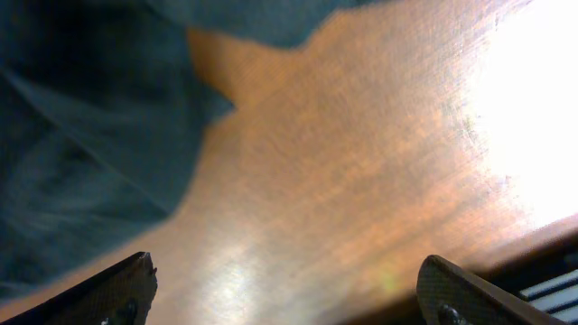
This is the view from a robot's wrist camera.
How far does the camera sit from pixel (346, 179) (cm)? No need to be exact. Roughly 21 cm from the viewpoint.
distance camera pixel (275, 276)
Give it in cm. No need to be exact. Estimated at 26 cm.
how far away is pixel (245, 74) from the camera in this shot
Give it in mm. I'd estimate 190 mm.
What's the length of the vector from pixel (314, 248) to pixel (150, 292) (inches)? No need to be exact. My estimate is 7 in.
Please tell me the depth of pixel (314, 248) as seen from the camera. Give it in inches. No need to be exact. Maybe 10 in.
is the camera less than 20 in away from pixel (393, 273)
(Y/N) Y
